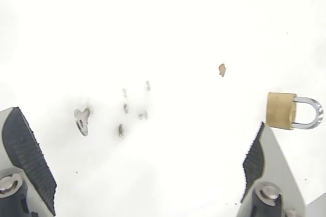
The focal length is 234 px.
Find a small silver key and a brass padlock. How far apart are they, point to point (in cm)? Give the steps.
Small silver key: pixel (82, 118), depth ≈ 18.3 cm
Brass padlock: pixel (286, 108), depth ≈ 27.8 cm
Gap across the image ≈ 21.9 cm
Depth gap = 27.8 - 18.3 = 9.5 cm
Distance = sqrt(gap across the image^2 + depth gap^2) = sqrt(21.9^2 + 9.5^2) = 23.9 cm
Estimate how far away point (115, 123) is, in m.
0.199
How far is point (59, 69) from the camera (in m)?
0.171
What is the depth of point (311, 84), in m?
0.348
